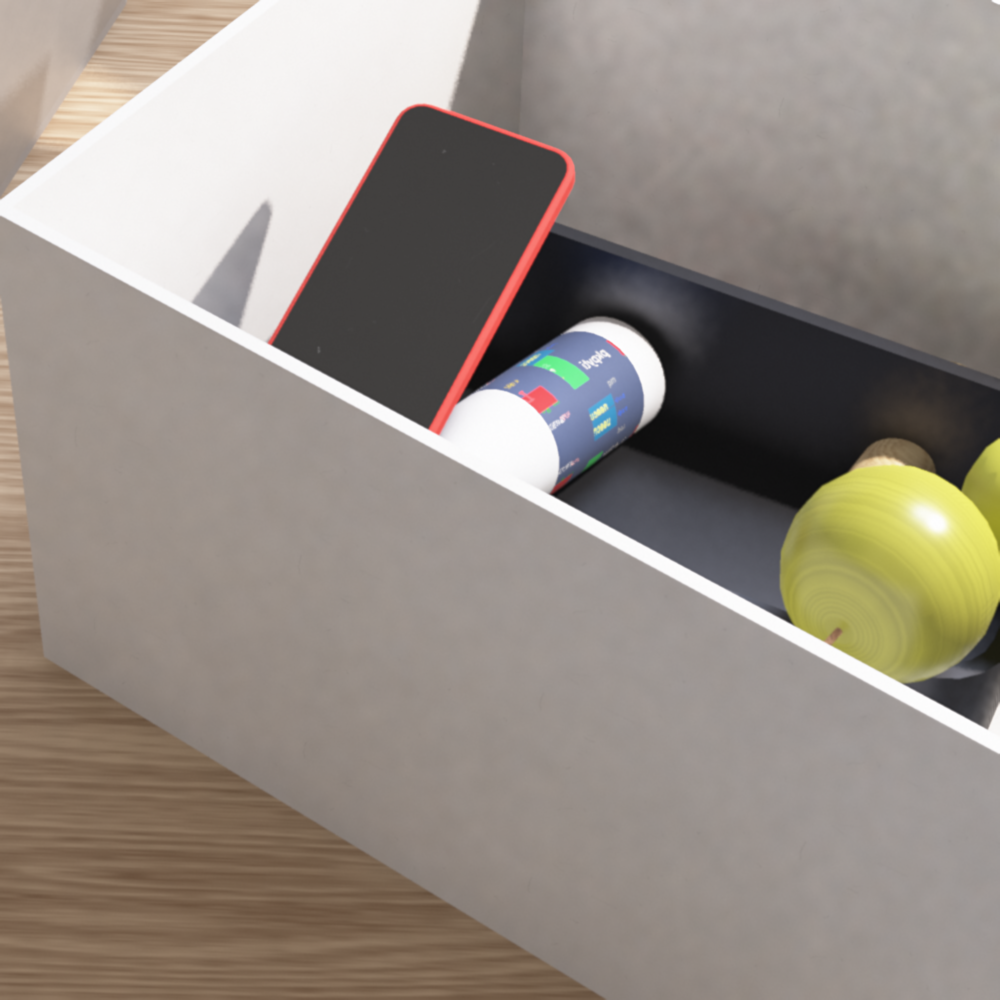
Camera-to-phone seen at (425, 261) range? Report lengths in centimetres. Answer in JSON.
=> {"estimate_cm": 103.8}
The bottle seen at (562, 404) is how far from the camera? Report lengths in centimetres. Answer in JSON.
=> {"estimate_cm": 108.2}
Estimate depth: point (572, 893). Report lengths in centimetres. Answer in JSON.
=> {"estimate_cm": 100.0}
How far does the camera sit from point (110, 452)? Report lengths in centimetres. Answer in JSON.
=> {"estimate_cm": 101.0}
How far off is point (976, 494) from whoever took this picture? Report lengths in centimetres. Answer in JSON.
=> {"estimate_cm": 97.9}
Find which of point (930, 37) and point (899, 480) lies farther from the camera. Answer in JSON.
=> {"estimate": "point (930, 37)"}
Say the depth of point (205, 517). Report lengths in centimetres. Answer in JSON.
=> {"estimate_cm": 99.8}
